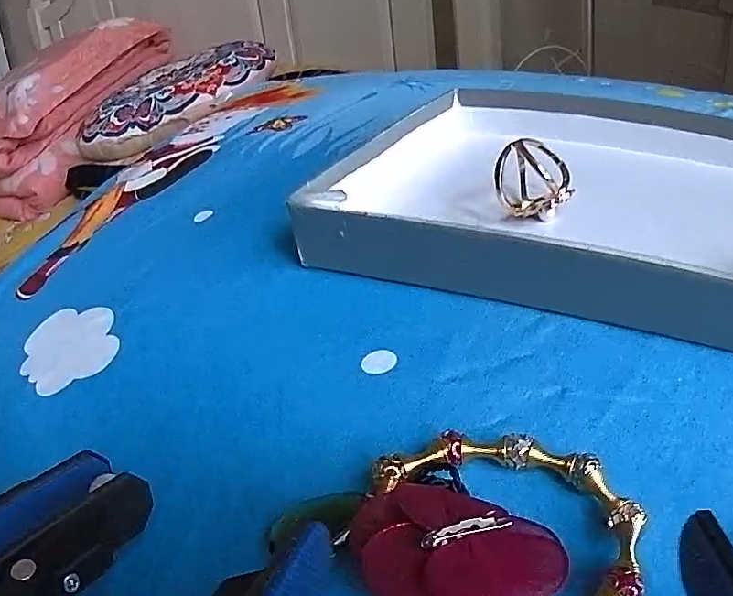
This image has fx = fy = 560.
Which one is closer to the lens, point [152, 259] or point [214, 143], in this image?

point [152, 259]

What's the camera depth reading for point [385, 166]? Answer in cm. No need to be exact.

~30 centimeters

Which is nearest the camera out of point [82, 460] and point [621, 135]?

point [82, 460]

